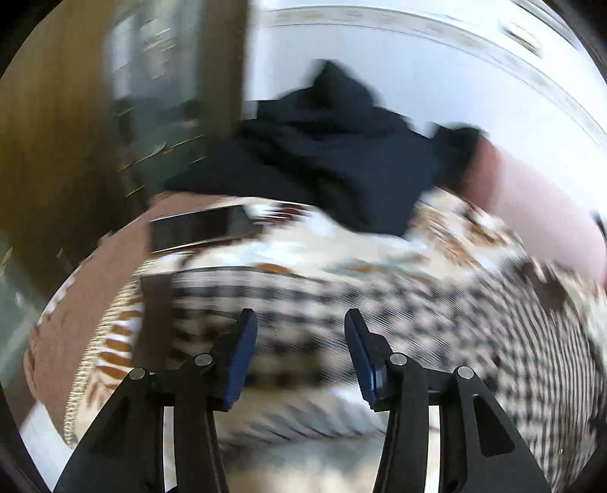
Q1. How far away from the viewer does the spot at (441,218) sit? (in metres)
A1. ~0.401 metres

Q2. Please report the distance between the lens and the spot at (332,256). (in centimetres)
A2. ~30.2 centimetres

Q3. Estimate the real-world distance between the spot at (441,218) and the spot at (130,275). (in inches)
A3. ~20.6 inches

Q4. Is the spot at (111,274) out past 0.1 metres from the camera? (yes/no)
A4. yes

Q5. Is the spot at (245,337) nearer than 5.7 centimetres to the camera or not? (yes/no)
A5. no

